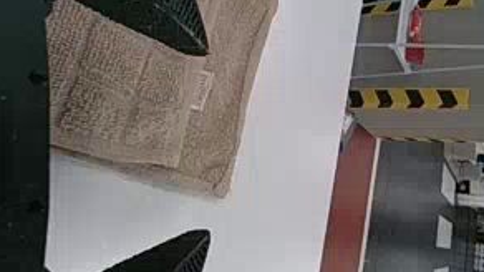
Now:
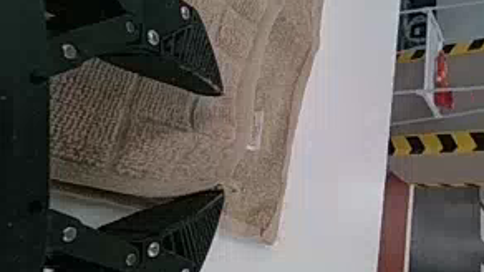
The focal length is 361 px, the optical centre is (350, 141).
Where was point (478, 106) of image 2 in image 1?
[448, 65]
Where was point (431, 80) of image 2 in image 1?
[404, 34]
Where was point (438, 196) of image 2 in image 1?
[403, 149]
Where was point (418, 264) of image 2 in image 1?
[379, 213]
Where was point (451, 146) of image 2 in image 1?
[418, 102]
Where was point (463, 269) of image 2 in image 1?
[422, 219]
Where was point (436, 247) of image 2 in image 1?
[398, 198]
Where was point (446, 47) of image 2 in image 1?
[422, 1]
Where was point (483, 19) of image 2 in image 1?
out of view
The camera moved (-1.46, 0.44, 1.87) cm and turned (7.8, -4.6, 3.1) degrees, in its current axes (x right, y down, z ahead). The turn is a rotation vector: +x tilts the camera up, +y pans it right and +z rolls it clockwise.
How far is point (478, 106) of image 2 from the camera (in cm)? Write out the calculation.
Match in image 1: (448, 65)
Lens distortion: small
With the camera's turn undone = (448, 65) rotated by (-7.8, 4.6, -3.1) degrees = (475, 108)
Shift in x = 475 - 478 = -3 px, too small to triangulate
Estimated depth ~ 204.6 cm
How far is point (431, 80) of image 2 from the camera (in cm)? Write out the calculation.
Match in image 1: (404, 34)
Lens distortion: small
With the camera's turn undone = (404, 34) rotated by (-7.8, 4.6, -3.1) degrees = (427, 81)
Shift in x = 427 - 431 = -4 px, too small to triangulate
Estimated depth ~ 193.1 cm
